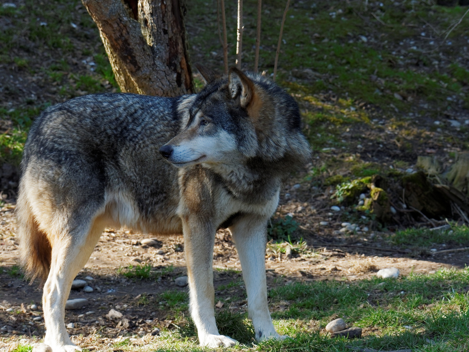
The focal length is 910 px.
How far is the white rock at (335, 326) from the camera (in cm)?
745.7
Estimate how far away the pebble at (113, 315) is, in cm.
866.4
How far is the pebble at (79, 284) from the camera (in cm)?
975.8
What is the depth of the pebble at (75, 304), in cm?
902.3
